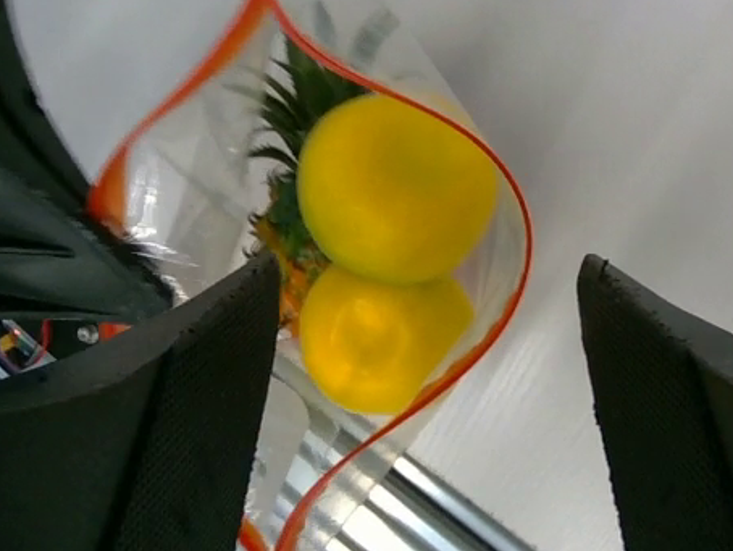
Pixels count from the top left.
<question>How wide is the yellow-green round fruit near (397, 191), so I know how far to open the claw, in cm? A rough figure will do. Return JSON.</question>
<answer>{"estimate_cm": 8}</answer>
<question>Where along the depth axis is the yellow-green round fruit near (397, 191), counting from the camera, in cm? A rough figure will do. Return JSON.</question>
<answer>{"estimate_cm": 24}</answer>
